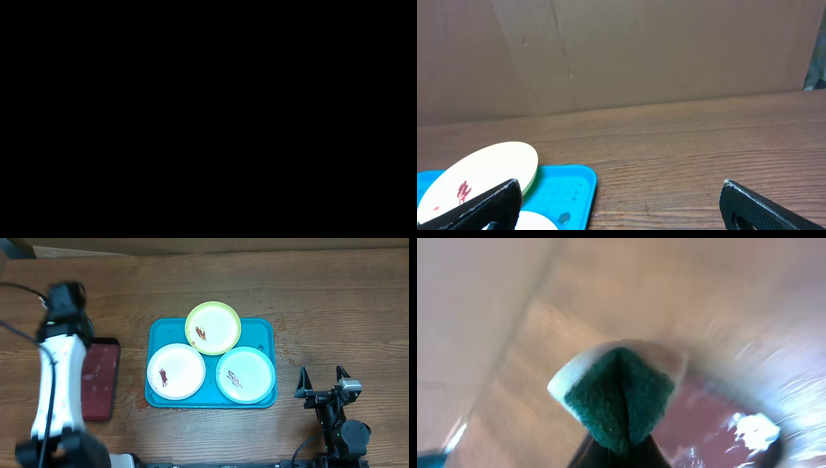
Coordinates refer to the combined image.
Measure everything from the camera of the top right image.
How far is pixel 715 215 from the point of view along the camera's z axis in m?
0.275

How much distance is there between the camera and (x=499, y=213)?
0.258 feet

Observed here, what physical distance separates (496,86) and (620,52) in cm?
39.1

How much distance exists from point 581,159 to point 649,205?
18.0 cm

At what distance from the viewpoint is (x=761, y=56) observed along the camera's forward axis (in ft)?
1.807

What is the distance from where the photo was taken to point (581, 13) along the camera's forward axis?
524mm

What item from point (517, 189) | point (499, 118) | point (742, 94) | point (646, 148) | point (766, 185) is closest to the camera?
point (517, 189)

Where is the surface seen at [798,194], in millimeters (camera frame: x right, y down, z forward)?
(249, 112, 287)

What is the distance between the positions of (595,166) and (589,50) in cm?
32.6

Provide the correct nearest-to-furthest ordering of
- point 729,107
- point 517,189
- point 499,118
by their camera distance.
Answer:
1. point 517,189
2. point 729,107
3. point 499,118

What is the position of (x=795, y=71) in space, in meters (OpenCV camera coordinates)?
(0.482, -0.118, 0.565)

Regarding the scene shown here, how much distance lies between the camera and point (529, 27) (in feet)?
1.783

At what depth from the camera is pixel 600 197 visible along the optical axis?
1.082 ft

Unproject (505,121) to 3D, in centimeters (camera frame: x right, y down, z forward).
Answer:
(-36.1, 2.4, 65.6)

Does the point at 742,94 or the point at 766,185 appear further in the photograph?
the point at 742,94

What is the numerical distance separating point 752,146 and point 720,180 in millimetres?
122

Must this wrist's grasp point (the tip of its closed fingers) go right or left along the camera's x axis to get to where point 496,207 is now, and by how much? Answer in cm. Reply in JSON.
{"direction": "left", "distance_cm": 4.6}

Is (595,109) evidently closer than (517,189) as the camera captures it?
No

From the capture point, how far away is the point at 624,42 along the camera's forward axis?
1.817 ft

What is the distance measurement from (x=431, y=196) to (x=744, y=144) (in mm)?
560

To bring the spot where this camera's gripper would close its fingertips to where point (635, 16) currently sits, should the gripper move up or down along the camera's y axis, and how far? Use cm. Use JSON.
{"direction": "up", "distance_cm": 28.1}

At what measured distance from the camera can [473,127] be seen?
2.129 feet

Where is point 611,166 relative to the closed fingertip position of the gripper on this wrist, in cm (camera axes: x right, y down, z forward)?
(-1.5, 6.5, 29.8)

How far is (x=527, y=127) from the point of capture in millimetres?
601

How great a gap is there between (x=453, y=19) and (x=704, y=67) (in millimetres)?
684

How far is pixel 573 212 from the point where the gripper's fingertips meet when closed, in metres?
0.249

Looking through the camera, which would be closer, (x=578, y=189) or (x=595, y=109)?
(x=578, y=189)
